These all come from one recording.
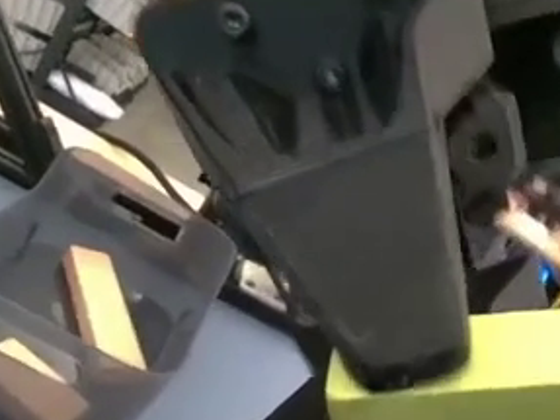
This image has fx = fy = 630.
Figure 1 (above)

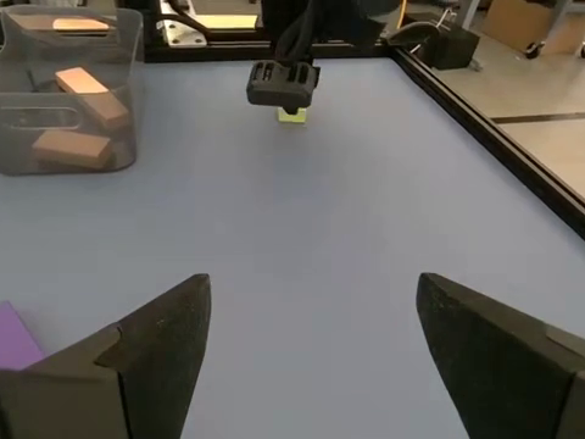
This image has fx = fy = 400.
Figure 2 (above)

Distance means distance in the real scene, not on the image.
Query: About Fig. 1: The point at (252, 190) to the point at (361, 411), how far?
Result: around 3.4 centimeters
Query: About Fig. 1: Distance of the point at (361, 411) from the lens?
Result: around 6.9 centimeters
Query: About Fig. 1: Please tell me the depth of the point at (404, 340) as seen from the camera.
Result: around 6.6 centimeters
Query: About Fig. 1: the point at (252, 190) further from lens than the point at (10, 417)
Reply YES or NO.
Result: NO
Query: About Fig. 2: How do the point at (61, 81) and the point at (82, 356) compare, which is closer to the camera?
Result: the point at (82, 356)
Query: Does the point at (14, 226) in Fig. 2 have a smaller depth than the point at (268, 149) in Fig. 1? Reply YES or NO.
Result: NO
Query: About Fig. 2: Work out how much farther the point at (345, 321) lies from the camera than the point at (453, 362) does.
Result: around 17.9 centimeters
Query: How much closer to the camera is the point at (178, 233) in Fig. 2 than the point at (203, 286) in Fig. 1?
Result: 20.2 centimeters
